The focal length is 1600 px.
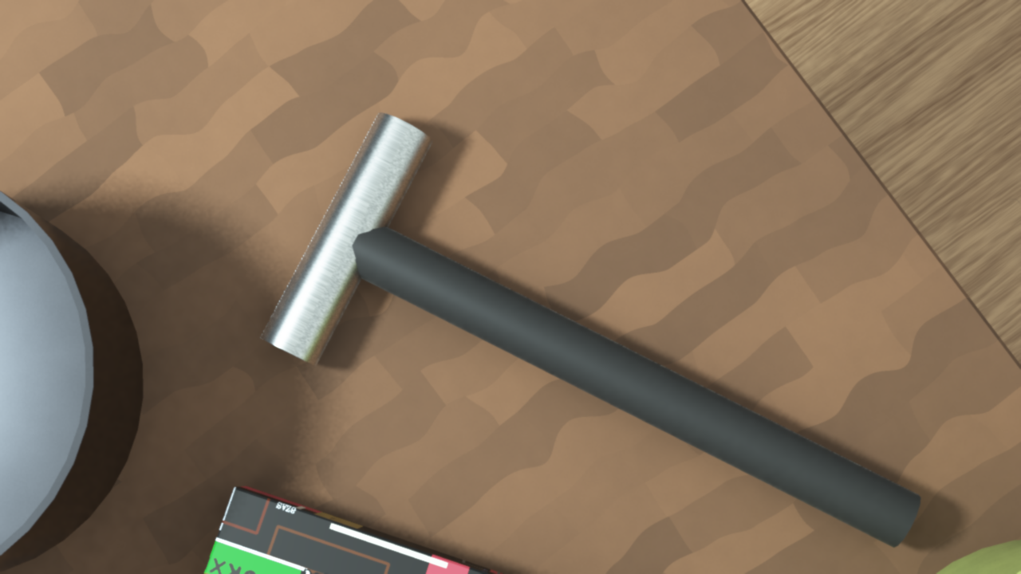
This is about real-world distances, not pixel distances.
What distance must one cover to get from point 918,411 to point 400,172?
0.813ft

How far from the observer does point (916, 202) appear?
1.595 metres

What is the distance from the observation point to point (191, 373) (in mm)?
699

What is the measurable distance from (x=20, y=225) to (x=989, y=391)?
430mm

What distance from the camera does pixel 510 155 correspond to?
27.95 inches

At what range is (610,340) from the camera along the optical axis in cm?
68.6

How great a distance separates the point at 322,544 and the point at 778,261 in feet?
0.763

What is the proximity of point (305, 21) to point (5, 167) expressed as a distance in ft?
0.485

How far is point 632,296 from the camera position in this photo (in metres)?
0.703

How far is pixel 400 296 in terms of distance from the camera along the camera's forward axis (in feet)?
2.254

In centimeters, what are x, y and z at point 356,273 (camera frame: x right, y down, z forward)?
(-6.6, -0.6, 68.4)

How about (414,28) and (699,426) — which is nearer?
(699,426)

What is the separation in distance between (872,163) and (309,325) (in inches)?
40.76

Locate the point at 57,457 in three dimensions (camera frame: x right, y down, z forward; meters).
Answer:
(-0.196, 0.073, 0.690)

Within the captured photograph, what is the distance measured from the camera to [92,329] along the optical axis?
61.1cm

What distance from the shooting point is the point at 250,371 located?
2.293 feet

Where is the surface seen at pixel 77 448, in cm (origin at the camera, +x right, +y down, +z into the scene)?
(-16.2, 6.1, 60.0)

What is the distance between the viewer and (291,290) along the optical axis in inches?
26.78

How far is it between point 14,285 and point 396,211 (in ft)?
0.558
